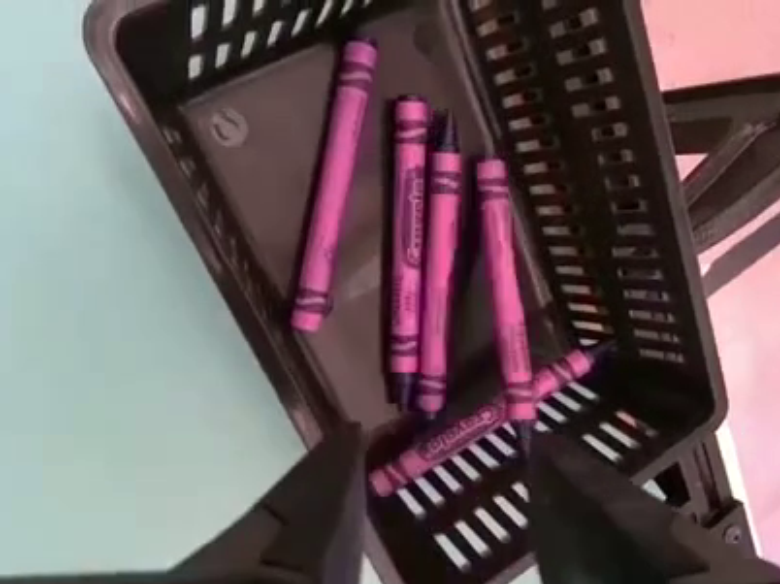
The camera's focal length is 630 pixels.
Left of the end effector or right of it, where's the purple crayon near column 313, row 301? left
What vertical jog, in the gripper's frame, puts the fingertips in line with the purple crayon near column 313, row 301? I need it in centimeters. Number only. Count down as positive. -1.0
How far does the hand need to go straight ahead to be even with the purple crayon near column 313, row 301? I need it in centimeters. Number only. 6.4
